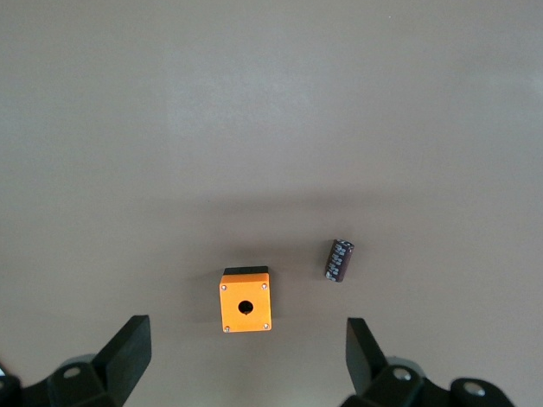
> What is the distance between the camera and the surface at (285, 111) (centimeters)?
About 49.8 centimetres
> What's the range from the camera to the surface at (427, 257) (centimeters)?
About 54.7 centimetres
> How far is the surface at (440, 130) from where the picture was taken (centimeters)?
About 50.9 centimetres
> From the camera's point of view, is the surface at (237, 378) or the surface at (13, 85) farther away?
The surface at (237, 378)
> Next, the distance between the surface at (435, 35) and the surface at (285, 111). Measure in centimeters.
About 24.3 centimetres
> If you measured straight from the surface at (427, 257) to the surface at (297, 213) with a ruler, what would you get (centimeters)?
About 22.9 centimetres
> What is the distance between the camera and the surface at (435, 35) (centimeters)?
About 48.3 centimetres
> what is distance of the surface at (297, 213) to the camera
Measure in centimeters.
About 52.7 centimetres
